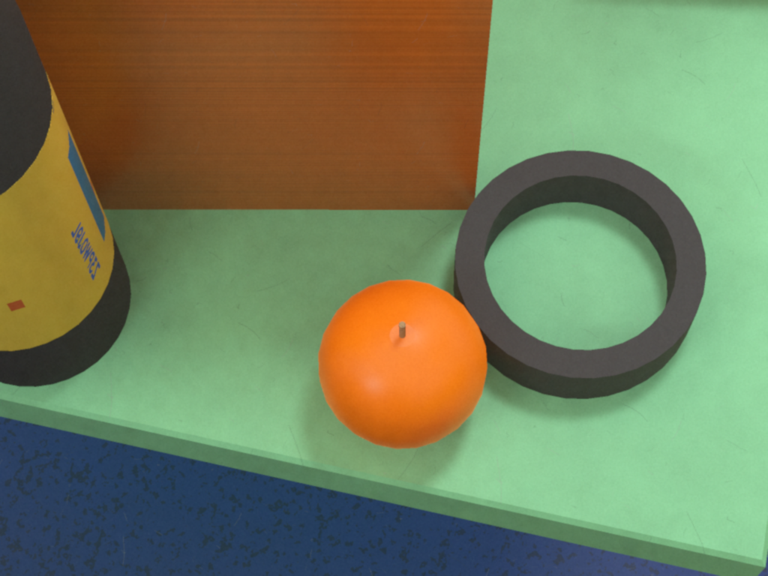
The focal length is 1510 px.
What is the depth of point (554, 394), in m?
0.597
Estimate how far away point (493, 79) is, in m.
0.658
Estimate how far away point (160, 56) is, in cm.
52.6
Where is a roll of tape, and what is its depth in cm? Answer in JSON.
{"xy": [613, 194], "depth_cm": 61.9}
